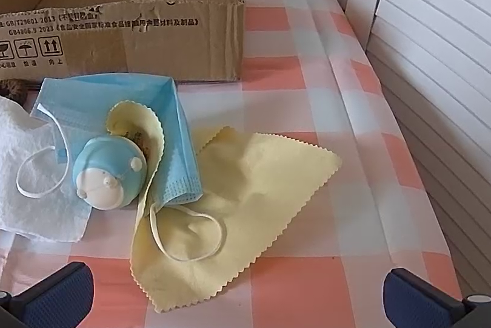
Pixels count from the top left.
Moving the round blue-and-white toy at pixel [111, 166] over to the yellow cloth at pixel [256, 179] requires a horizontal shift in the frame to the right.
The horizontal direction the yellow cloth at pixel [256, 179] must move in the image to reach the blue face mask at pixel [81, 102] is left.
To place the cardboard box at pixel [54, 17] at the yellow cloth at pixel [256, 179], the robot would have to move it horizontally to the right in the image.
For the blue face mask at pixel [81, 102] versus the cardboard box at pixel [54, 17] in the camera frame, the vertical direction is down.
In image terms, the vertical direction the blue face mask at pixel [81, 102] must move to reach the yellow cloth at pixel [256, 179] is down.
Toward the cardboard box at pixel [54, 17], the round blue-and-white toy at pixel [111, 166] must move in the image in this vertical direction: up.
